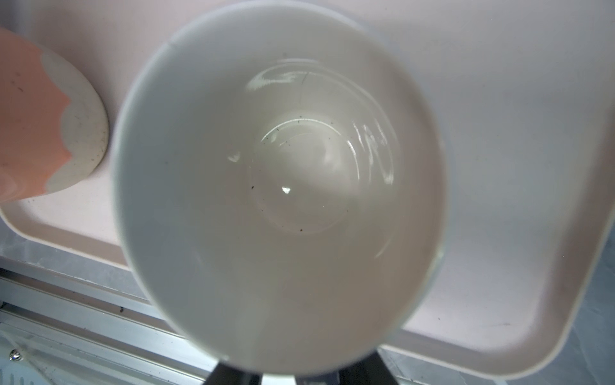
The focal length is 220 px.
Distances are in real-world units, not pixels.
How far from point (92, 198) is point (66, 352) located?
13.8 centimetres

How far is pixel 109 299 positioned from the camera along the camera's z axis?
6.92 inches

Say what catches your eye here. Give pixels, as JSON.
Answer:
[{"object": "lavender cup", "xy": [282, 186]}]

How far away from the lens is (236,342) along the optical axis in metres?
0.071

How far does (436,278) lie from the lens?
5.24 inches

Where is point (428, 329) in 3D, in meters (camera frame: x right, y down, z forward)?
(0.082, 0.086, 0.138)

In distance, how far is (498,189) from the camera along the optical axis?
123mm

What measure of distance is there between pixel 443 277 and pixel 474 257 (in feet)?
0.069

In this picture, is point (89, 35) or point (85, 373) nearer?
point (89, 35)

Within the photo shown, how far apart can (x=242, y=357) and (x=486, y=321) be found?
0.151m

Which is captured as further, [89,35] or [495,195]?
[89,35]

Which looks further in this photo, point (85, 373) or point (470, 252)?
point (85, 373)

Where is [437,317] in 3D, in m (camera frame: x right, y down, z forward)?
(0.087, 0.078, 0.136)

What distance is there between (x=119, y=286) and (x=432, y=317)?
230mm

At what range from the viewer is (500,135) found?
12.0 cm

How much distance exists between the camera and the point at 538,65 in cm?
11.4

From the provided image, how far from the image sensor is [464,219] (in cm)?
12.8

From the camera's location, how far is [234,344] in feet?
0.230
